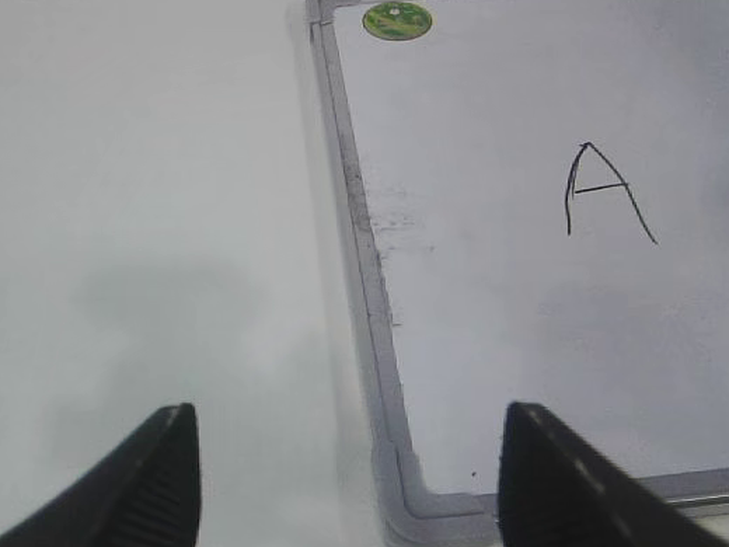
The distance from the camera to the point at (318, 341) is 14.5in.
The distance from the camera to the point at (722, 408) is 13.5in.
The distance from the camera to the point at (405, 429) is 13.1in.
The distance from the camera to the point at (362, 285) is 15.3in.
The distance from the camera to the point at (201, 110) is 19.1in.
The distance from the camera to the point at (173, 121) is 18.8in.
